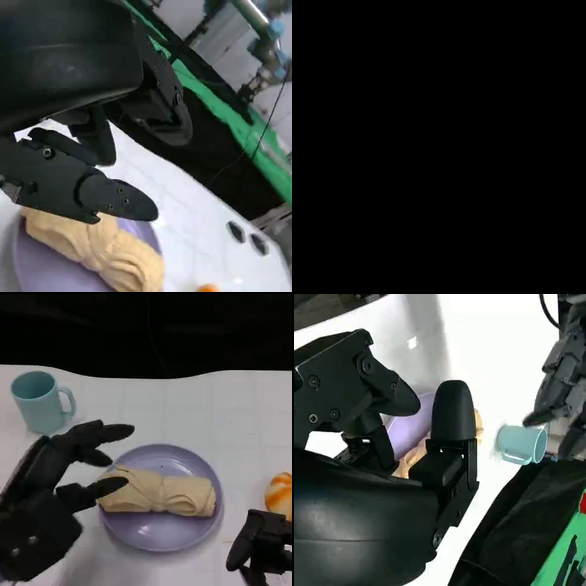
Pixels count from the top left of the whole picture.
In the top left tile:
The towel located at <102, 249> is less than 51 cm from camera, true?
yep
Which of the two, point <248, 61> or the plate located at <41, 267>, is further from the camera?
point <248, 61>
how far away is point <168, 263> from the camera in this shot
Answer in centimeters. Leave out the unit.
36.5
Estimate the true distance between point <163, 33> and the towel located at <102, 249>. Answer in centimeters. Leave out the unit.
114.8
